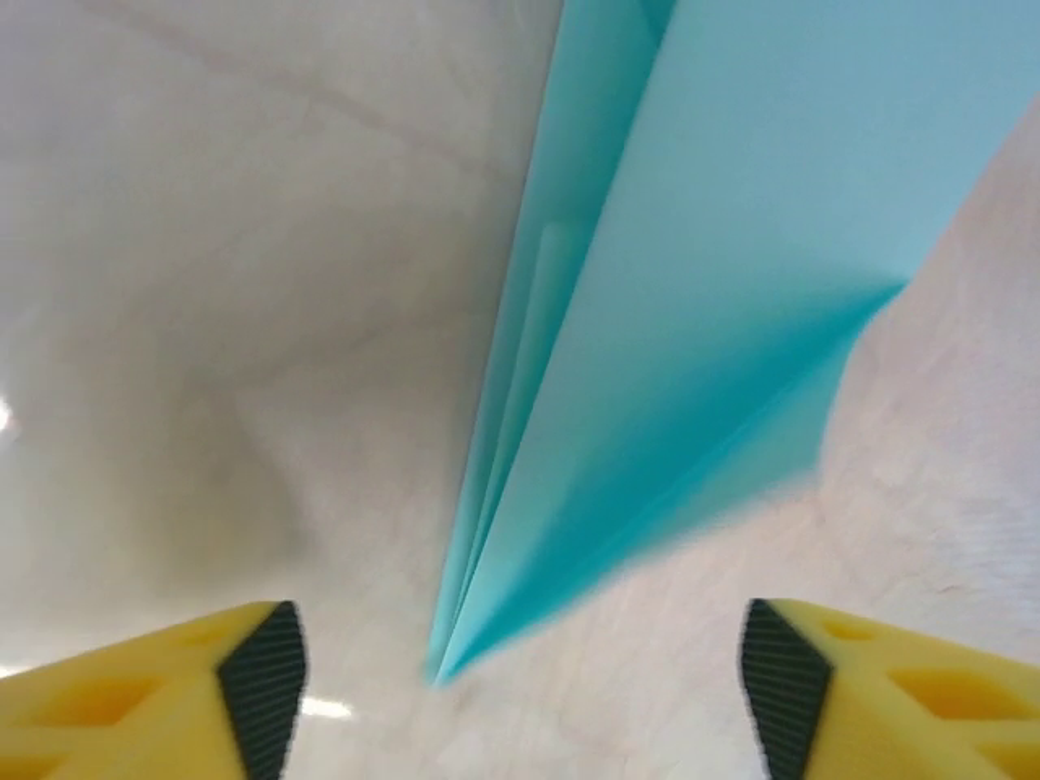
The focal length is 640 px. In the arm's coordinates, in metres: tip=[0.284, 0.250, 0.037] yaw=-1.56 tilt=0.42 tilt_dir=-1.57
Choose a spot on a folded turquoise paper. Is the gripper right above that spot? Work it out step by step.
Folded turquoise paper: pixel (699, 277)
Where the gripper would land: (460, 526)
Error right in the image: about 0.045 m
Error up in the image: about 0.041 m
Image right, in the arm's axes = (cos(yaw), sin(yaw)) = (cos(-1.56), sin(-1.56)) = (0.011, -1.000)
Image up, in the arm's axes = (-sin(yaw), cos(yaw)) = (1.000, 0.011)
Move = error right * image right + error up * image up = 0.045 * (0.011, -1.000) + 0.041 * (1.000, 0.011) = (0.041, -0.045) m
New position = tip + move = (0.284, 0.250) + (0.041, -0.045) = (0.325, 0.205) m
Distance to move = sqrt(0.041^2 + (-0.045)^2) = 0.061 m
Lined up (within 0.02 m)? 0.061 >= 0.02, so no
